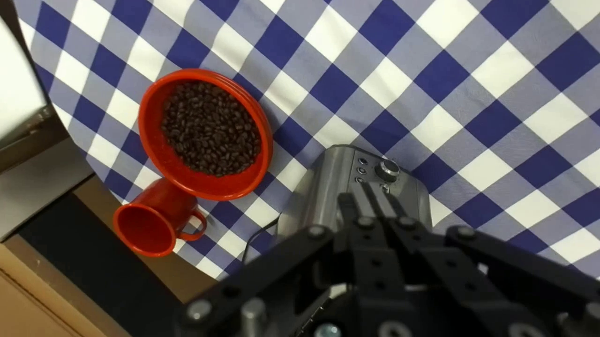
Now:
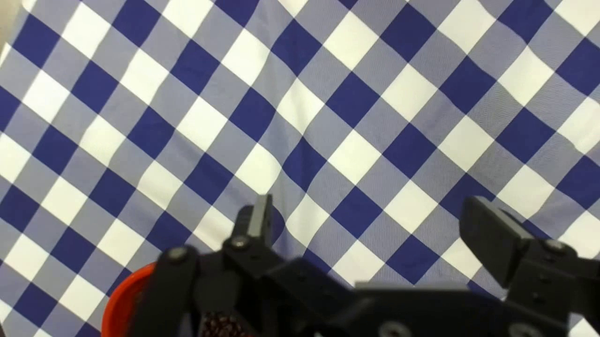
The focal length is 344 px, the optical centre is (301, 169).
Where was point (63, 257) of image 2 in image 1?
[101, 73]
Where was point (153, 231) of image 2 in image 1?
[173, 49]
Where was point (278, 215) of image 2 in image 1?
[288, 34]
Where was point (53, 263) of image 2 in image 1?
[94, 78]
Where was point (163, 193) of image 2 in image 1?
[178, 9]
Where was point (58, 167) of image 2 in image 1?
out of view
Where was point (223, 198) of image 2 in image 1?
[237, 14]
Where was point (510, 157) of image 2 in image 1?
out of view
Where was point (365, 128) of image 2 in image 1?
out of view
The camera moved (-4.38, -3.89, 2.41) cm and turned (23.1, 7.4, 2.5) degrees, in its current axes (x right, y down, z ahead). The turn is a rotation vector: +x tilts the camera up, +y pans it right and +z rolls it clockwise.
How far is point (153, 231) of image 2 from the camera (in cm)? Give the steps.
In image 1: (173, 49)
Lens distortion: small
Without the rotation = (173, 49) rotated by (-23.1, -7.4, -2.5) degrees = (125, 196)
Parallax in y = 196 - 231 = -35 px
Pixels from centre = 196 - 169 = 27 px
Depth = (focal length × move down - pixels from centre × move ahead) / parallax = (344 × (-3.89) - 27 × 2.41) / (-35) = (-1338.16 - 65.07) / (-35) = -1403.23 / (-35) = 40.1 cm
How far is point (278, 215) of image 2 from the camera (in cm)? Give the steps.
In image 1: (288, 34)
Lens distortion: small
Without the rotation = (288, 34) rotated by (-23.1, -7.4, -2.5) degrees = (242, 180)
Parallax in x = 242 - 278 = -36 px
Pixels from centre = 242 - 301 = -59 px
Depth = (focal length × move right - pixels from centre × move ahead) / parallax = (344 × (-4.38) - (-59) × 2.41) / (-36) = (-1506.72 - (-142.19)) / (-36) = -1364.53 / (-36) = 37.9 cm
